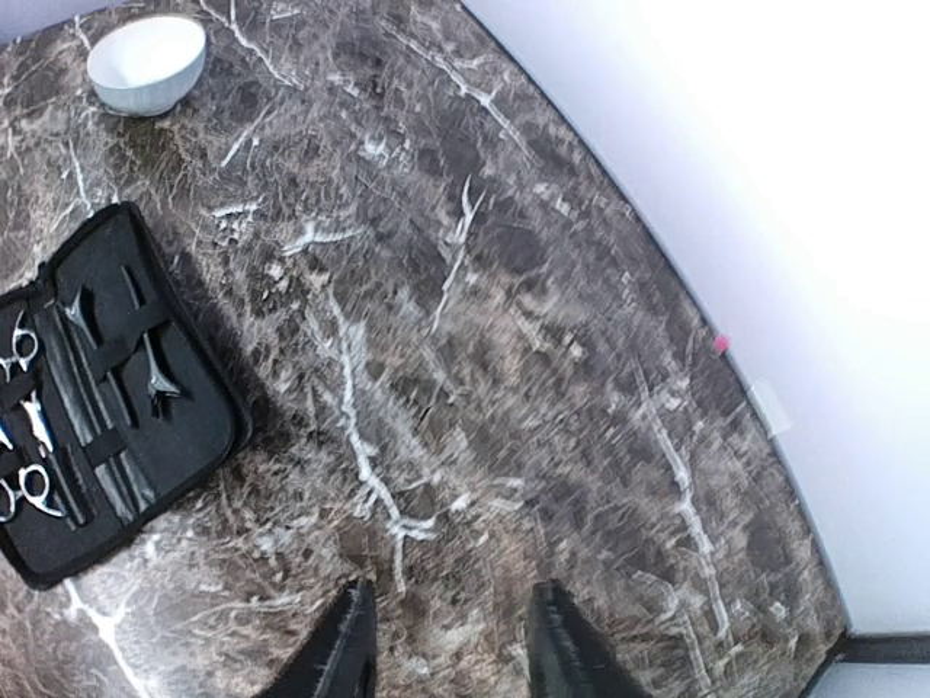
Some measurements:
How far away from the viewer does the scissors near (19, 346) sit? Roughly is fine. 11 inches
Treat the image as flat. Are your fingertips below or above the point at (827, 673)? above
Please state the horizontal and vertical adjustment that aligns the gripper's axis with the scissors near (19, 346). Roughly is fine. left: 13 inches / down: 1 inch
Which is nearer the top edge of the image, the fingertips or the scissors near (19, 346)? the scissors near (19, 346)
